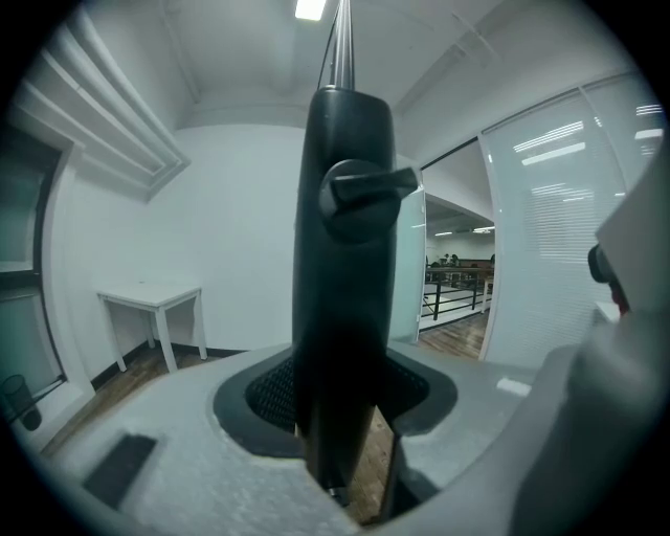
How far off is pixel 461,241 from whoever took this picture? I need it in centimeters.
343
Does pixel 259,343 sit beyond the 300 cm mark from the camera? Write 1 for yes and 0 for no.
0
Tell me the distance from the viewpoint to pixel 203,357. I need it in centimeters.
123
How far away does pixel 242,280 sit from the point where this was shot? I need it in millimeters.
1389
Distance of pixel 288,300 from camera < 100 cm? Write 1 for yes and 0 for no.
0
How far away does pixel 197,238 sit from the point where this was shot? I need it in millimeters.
1245
